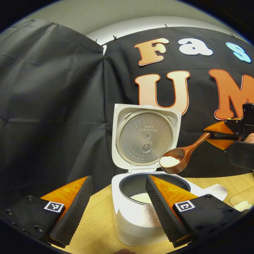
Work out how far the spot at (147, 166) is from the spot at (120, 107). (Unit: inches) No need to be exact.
It's about 10 in.
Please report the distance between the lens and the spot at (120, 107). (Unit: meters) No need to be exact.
Approximately 0.33 m.
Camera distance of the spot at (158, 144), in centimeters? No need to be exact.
The camera is 39 cm from the spot at (158, 144).
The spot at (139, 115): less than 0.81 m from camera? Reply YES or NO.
YES
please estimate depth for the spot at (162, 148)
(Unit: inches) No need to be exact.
Around 16 in.
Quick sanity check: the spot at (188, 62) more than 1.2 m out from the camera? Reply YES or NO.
NO
